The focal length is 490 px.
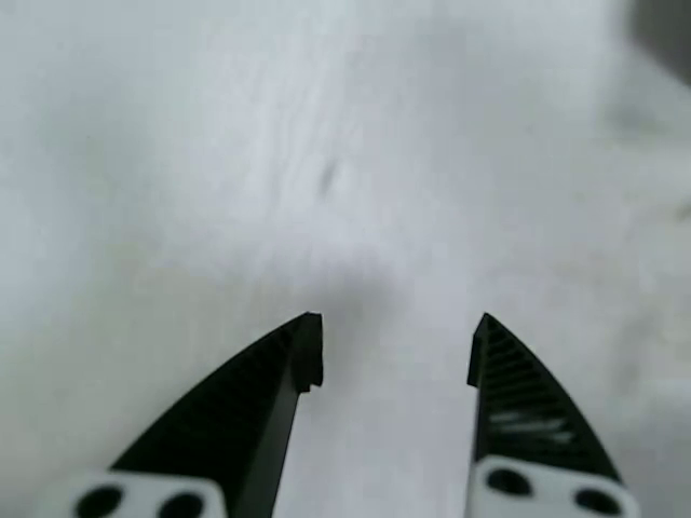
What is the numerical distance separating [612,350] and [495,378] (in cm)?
7.4

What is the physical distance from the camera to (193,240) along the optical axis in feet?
0.571

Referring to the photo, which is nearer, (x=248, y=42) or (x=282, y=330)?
(x=282, y=330)

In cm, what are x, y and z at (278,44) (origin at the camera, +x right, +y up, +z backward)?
(-2.7, 8.5, -19.2)

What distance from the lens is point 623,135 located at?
0.172 metres

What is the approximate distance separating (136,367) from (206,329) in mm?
26

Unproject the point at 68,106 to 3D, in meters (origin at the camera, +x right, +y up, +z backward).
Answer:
(-0.109, 0.060, -0.192)

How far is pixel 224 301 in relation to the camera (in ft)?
0.550

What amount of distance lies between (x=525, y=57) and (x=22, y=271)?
20.0 cm

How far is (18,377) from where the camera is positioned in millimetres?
167

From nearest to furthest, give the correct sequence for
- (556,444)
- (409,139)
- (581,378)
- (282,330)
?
(556,444) → (282,330) → (581,378) → (409,139)

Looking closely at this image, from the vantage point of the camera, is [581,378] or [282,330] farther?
[581,378]

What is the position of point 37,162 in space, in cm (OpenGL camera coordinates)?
(-11.8, 3.7, -18.6)

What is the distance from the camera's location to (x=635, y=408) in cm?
14.9

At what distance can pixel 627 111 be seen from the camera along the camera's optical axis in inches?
6.87

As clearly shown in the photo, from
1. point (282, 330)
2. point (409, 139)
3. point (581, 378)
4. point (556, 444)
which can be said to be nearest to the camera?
point (556, 444)

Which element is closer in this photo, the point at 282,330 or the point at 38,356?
the point at 282,330

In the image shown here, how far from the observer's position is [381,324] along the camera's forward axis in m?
0.162

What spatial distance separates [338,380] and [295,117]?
0.321 feet

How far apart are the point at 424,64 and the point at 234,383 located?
14.0cm

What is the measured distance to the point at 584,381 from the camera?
0.152 meters

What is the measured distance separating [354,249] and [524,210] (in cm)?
6.0

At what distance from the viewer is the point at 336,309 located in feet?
0.538
